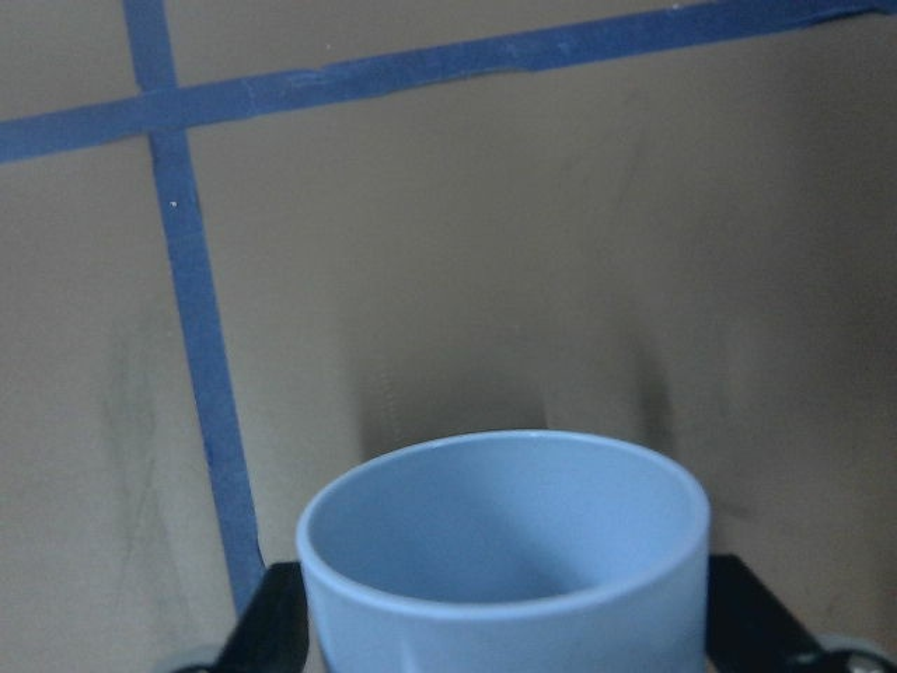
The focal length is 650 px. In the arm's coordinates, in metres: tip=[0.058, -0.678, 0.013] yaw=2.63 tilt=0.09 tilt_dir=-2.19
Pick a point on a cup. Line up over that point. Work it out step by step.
Cup: pixel (509, 550)
Going straight down, the gripper lands at: (500, 572)
Gap right in the image ≈ 0.002 m
Gap up in the image ≈ 0.007 m
Image right, in the arm's axes = (cos(yaw), sin(yaw)) = (cos(2.63), sin(2.63)) = (-0.872, 0.490)
Image up, in the arm's axes = (-sin(yaw), cos(yaw)) = (-0.490, -0.872)
Move = gap right × image right + gap up × image up = 0.002 × (-0.872, 0.490) + 0.007 × (-0.490, -0.872) = (-0.005, -0.005) m
Goal = tip + move = (0.058, -0.678) + (-0.005, -0.005) = (0.053, -0.683) m
Distance to move = √((-0.005)² + (-0.005)²) = 0.007 m
Already lined up (within 0.02 m)? 0.007 < 0.02, so yes
